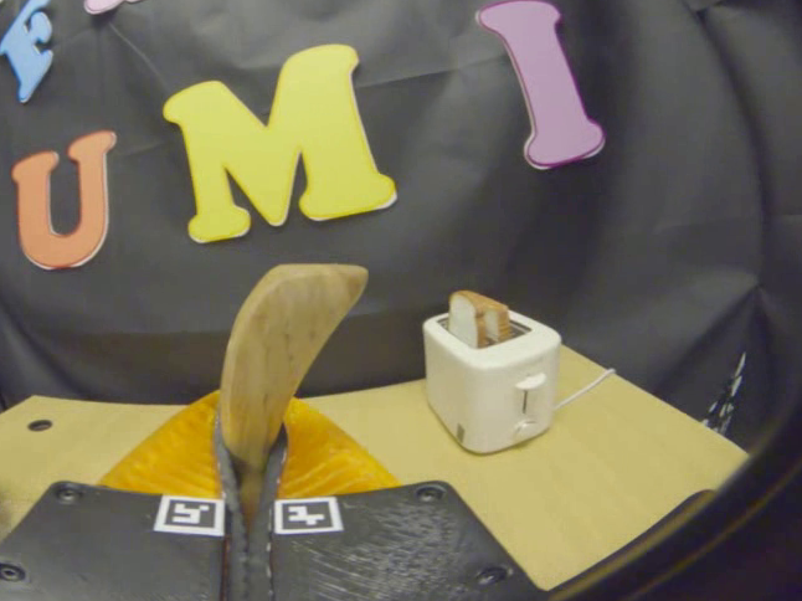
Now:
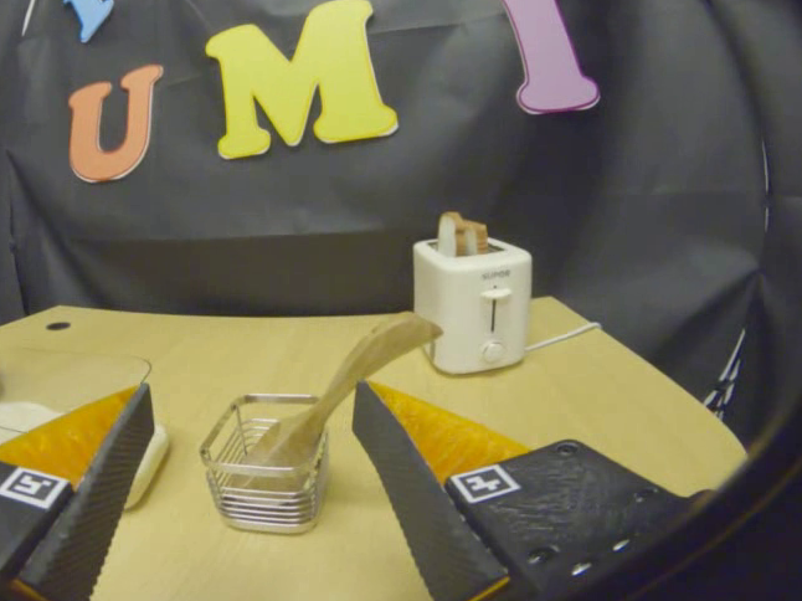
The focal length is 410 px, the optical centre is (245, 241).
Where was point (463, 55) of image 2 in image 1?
[464, 107]
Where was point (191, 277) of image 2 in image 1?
[175, 370]
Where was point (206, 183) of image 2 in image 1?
[179, 269]
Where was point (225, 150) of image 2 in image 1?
[197, 233]
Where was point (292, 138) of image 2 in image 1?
[275, 217]
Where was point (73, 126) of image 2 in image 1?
[20, 203]
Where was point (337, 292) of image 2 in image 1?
[340, 376]
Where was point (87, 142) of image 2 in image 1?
[38, 223]
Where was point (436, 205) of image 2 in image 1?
[444, 278]
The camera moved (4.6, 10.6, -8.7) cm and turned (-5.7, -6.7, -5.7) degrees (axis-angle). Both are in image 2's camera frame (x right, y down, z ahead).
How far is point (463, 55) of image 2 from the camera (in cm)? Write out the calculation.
Match in image 1: (464, 107)
Lens distortion: too large to triangulate
Depth by eye ≈ 53.7 cm
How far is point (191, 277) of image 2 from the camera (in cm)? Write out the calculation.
Match in image 1: (175, 370)
Lens distortion: too large to triangulate
Depth by eye ≈ 86.5 cm
